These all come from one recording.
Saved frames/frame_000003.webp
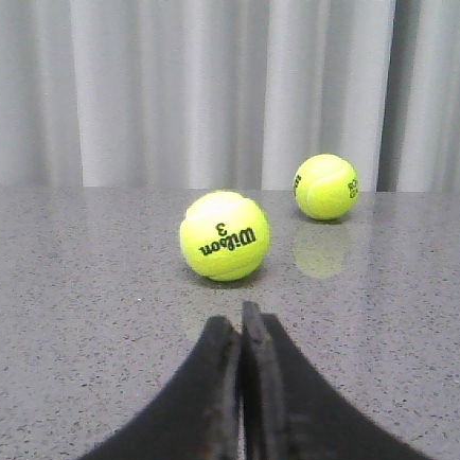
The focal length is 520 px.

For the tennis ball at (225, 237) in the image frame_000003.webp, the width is 0.066 m.
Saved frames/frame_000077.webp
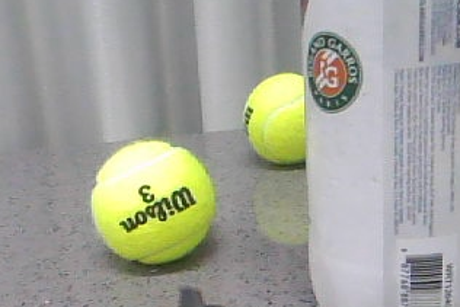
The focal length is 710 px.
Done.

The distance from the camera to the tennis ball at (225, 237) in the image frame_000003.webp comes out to 0.366 m.
